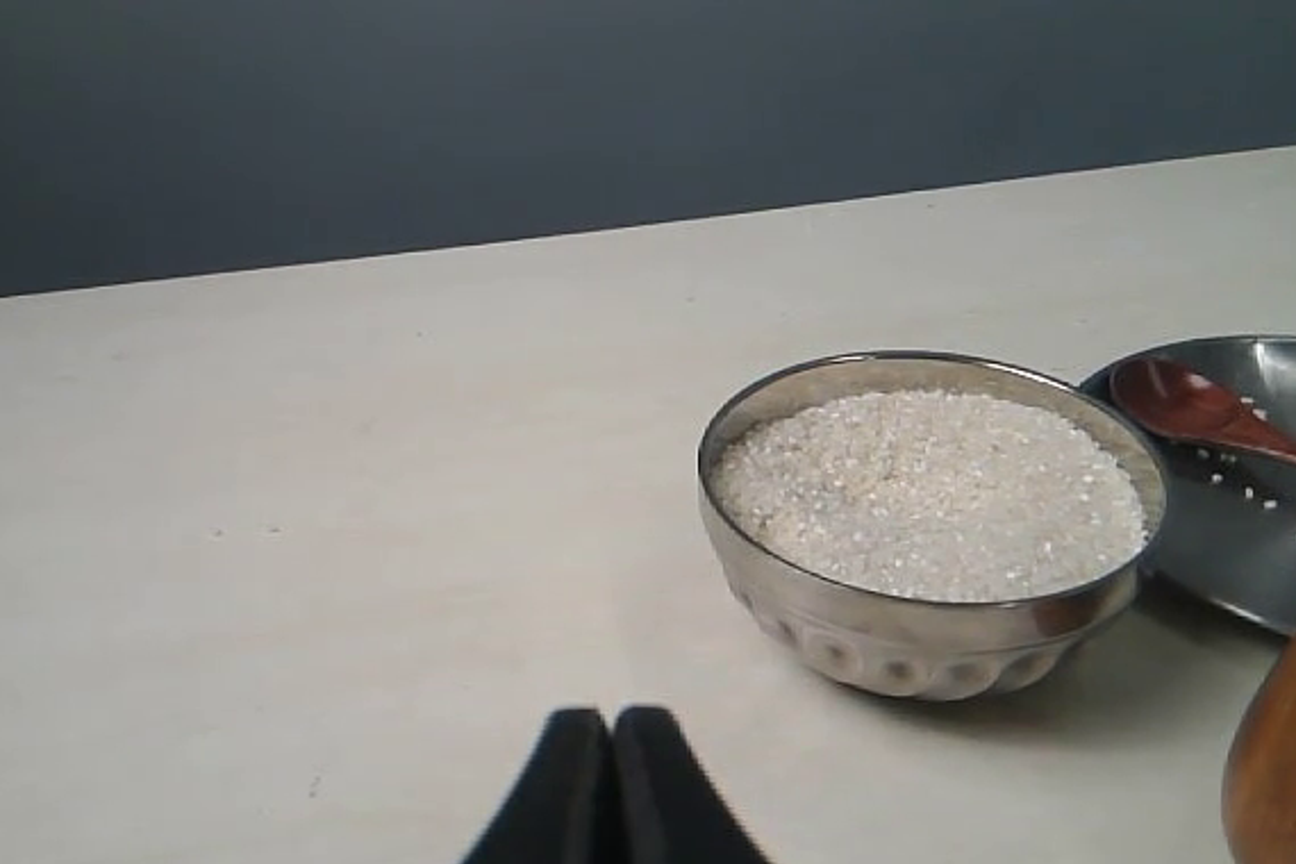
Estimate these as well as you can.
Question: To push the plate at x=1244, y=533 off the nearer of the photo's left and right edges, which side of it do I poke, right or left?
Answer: left

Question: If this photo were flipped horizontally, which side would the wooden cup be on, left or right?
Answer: left

